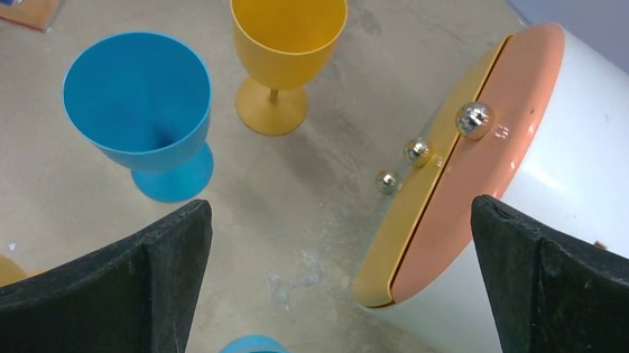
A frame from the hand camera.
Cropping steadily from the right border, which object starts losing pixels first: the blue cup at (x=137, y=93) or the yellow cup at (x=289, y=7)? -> The yellow cup.
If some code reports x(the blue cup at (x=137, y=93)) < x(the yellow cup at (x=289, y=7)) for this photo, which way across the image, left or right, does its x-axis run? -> Right.
